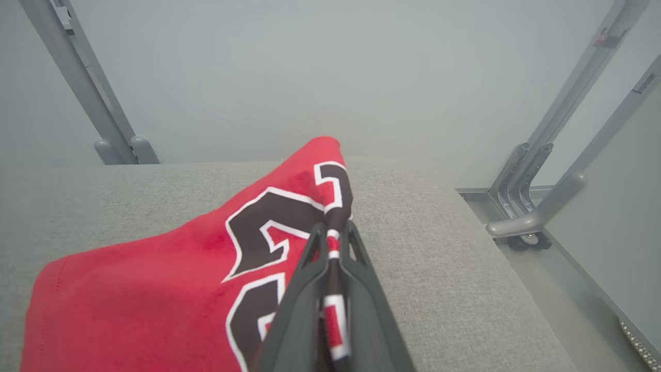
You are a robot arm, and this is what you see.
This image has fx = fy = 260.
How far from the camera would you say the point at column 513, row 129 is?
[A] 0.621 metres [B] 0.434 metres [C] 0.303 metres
[A] 0.621 metres
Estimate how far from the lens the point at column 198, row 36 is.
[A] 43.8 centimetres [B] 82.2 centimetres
[A] 43.8 centimetres
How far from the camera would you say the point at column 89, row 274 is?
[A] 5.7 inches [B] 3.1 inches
[A] 5.7 inches
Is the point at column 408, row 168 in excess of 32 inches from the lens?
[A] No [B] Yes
[A] No
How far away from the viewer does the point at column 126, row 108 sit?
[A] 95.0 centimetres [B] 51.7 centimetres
[B] 51.7 centimetres
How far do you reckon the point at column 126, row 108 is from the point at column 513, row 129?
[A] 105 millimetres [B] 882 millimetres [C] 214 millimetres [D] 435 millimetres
[B] 882 millimetres
